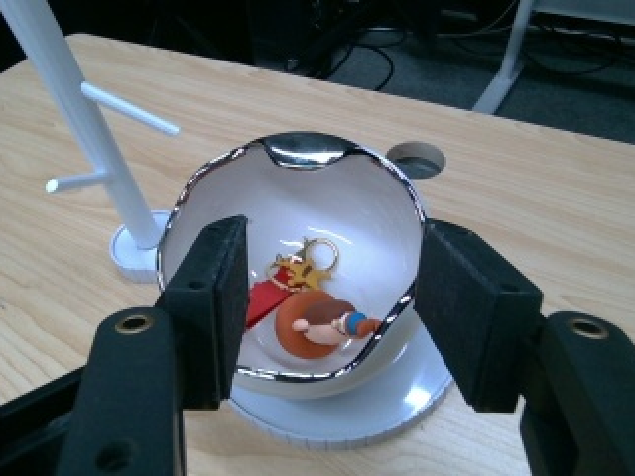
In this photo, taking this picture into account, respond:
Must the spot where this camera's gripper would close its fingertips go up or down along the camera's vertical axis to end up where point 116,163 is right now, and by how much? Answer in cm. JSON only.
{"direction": "up", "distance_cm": 5.4}

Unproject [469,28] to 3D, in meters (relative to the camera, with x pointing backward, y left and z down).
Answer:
(-1.842, -0.639, -0.885)

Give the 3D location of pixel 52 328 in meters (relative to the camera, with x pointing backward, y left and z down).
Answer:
(-0.286, 0.182, 0.062)

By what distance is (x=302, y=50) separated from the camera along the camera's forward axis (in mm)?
1571

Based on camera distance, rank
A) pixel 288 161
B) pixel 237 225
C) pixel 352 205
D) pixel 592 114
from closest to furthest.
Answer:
pixel 237 225
pixel 288 161
pixel 352 205
pixel 592 114

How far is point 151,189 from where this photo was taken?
37.1 centimetres

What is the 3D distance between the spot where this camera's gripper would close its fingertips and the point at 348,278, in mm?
147

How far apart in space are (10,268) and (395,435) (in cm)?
30.8

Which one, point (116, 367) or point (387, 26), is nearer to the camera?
point (116, 367)

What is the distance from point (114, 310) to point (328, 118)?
0.848 feet

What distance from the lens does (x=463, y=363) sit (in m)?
0.087

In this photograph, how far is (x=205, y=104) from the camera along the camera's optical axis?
452mm

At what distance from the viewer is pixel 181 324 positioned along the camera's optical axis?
7.5 centimetres

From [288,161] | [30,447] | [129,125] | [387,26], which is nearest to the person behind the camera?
[30,447]

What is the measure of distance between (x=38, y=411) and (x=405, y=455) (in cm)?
20.2

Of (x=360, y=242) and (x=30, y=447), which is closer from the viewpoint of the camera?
(x=30, y=447)

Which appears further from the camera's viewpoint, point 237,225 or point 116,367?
point 237,225

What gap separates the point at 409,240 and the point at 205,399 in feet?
0.509

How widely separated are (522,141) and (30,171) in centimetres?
45.4

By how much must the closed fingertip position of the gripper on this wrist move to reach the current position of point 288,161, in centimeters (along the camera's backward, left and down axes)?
(-8.8, 1.7, -4.4)

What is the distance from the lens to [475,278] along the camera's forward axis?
0.271ft

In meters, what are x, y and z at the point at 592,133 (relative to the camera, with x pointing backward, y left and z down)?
(-1.390, -0.864, -0.329)

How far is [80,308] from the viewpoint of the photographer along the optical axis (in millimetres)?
296

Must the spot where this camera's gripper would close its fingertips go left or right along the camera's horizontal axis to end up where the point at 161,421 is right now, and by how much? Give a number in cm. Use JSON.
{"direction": "left", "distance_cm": 2.3}

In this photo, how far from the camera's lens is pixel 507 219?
1.053 feet

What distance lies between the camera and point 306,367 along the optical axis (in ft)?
0.728

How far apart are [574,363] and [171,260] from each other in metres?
0.181
